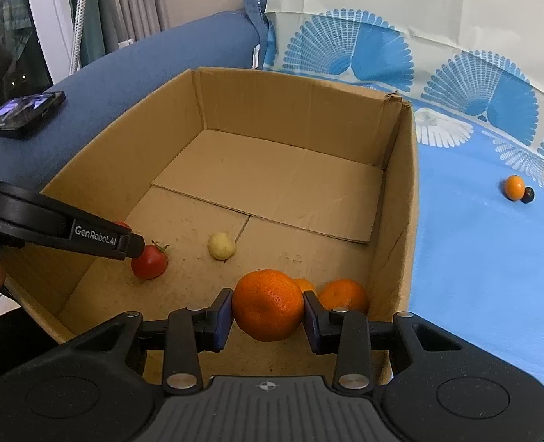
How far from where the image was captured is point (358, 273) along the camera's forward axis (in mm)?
259

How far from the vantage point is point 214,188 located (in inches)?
13.31

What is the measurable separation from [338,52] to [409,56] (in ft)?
0.479

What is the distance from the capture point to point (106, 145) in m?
0.258

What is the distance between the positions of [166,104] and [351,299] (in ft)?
0.997

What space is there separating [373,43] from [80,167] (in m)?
0.545

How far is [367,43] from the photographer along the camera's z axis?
0.483 meters

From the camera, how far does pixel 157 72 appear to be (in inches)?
13.80

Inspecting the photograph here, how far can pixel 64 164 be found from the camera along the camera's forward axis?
0.817 ft

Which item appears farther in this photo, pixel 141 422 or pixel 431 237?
pixel 431 237

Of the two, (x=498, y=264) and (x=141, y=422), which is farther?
(x=498, y=264)

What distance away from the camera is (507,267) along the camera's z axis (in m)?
0.276

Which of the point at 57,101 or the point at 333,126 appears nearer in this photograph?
the point at 57,101

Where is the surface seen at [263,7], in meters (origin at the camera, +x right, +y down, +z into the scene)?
(-0.017, -0.465, 0.514)

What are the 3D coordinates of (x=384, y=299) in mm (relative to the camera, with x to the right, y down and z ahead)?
(68, 47, 164)

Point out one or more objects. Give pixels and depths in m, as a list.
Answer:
- held orange [267,304]: 0.121 m

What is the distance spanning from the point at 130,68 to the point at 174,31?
188 millimetres

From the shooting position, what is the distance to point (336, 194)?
326 mm
